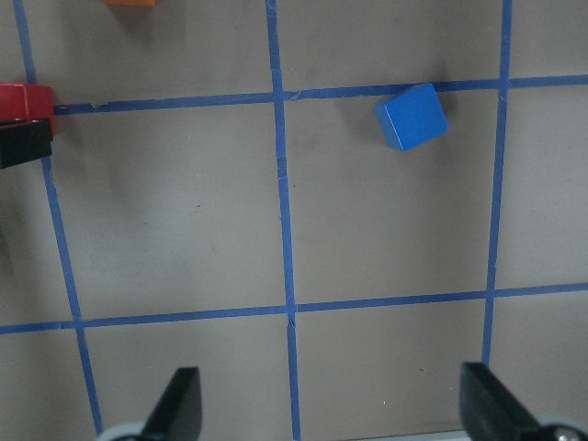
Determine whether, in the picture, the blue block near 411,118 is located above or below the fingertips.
Above

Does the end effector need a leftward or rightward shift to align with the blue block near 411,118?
Right

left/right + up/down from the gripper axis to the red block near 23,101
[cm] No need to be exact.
Left by 26 centimetres, then up by 14 centimetres

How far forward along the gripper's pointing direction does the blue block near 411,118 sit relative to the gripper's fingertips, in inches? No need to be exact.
10 inches

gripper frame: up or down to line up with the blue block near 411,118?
Up

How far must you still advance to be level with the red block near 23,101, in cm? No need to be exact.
24 centimetres

